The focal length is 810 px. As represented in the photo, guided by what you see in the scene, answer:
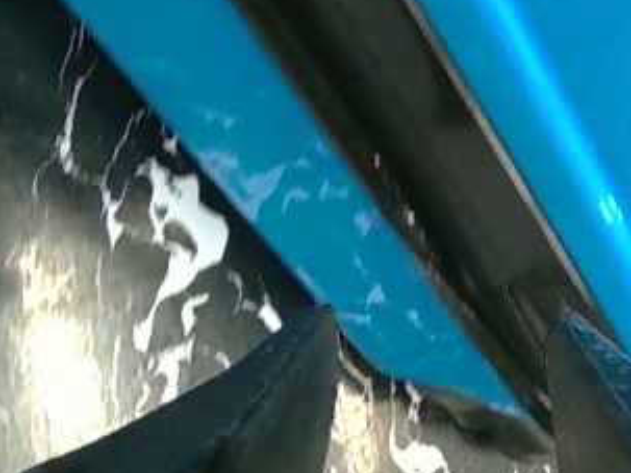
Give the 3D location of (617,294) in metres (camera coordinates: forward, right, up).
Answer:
(0.171, 0.066, -0.013)

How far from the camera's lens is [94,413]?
260 mm

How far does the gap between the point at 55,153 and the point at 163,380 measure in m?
0.078

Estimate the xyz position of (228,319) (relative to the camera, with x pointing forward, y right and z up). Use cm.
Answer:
(28.5, -2.9, -2.8)

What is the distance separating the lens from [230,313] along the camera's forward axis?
0.286 meters

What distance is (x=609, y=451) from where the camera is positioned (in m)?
0.093

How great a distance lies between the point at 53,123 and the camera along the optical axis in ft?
0.833

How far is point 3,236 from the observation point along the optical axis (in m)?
0.246

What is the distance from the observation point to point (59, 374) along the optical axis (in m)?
0.254

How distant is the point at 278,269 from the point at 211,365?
0.041m

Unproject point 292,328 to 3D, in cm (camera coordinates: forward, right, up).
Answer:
(13.7, -0.3, -1.5)

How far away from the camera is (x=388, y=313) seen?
25.3cm

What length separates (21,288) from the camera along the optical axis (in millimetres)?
249

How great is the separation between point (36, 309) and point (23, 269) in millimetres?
12

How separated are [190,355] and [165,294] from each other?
2.2cm

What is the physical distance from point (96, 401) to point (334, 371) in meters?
0.131

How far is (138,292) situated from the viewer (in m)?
0.268
